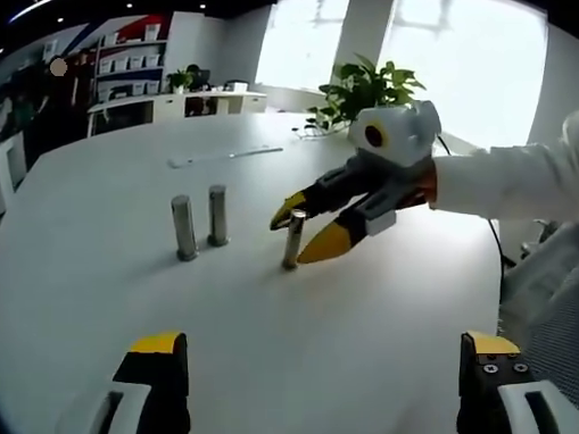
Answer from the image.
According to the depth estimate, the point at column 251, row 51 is 3.76m from the camera.
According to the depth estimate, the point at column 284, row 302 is 0.21m from the camera.
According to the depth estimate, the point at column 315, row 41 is 2.80m from the camera.
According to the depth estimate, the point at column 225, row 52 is 4.31m from the camera.
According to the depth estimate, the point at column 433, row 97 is 1.91m from the camera.
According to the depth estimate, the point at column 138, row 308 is 0.17m from the camera.
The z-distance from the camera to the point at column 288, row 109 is 3.44m.
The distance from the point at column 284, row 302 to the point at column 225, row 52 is 5.73m.
